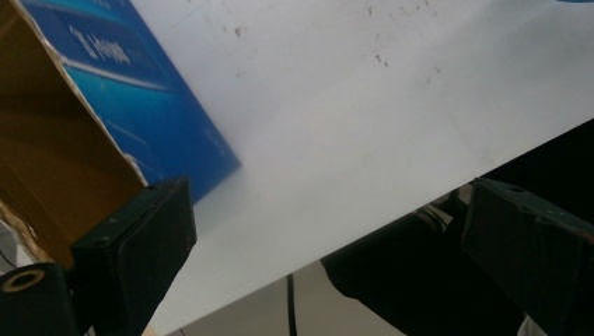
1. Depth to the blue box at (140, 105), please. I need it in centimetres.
21.4 centimetres.
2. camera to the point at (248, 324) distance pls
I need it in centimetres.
115.1 centimetres.
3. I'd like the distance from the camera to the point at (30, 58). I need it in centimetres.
21.5 centimetres.
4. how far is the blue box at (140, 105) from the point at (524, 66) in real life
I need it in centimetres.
35.1 centimetres.
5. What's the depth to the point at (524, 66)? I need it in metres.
0.298 metres.
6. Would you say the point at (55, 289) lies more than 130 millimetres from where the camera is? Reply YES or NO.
NO.
